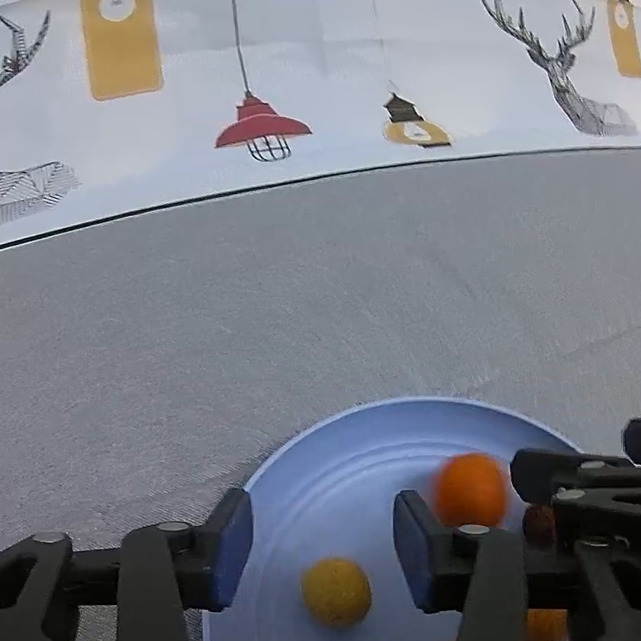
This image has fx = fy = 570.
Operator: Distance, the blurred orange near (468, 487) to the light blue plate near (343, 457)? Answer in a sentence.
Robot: As the crow flies, the blurred orange to the light blue plate is 5.8 cm.
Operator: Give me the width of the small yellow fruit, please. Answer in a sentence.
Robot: The width of the small yellow fruit is 2.8 cm.
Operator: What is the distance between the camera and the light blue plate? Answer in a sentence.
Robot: The camera is separated from the light blue plate by 25.3 cm.
